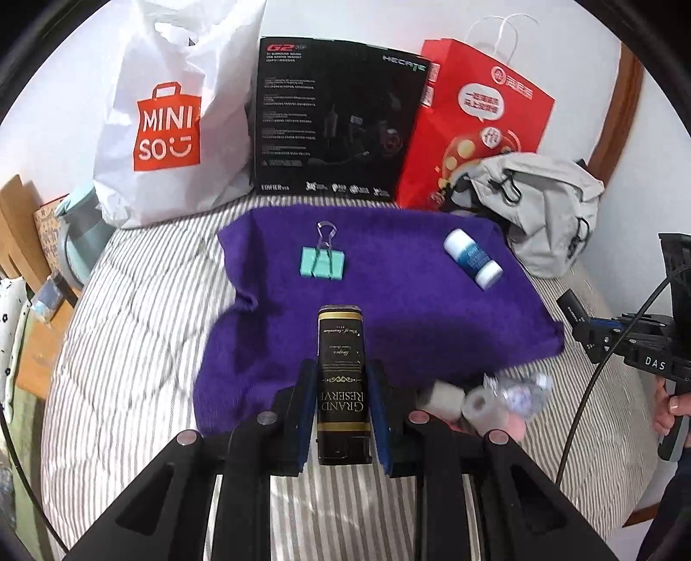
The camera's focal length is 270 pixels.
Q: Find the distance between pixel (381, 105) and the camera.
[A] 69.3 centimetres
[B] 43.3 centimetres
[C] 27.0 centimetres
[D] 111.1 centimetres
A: [C]
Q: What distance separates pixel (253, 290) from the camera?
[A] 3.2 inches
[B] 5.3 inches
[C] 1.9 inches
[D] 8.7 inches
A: [D]
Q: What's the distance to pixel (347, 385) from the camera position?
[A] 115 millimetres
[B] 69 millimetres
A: [A]
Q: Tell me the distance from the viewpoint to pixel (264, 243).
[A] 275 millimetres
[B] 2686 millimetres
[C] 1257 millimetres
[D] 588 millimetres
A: [A]
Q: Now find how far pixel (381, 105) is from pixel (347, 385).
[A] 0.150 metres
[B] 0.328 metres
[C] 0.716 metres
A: [B]
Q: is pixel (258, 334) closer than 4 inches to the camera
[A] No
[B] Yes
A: [A]
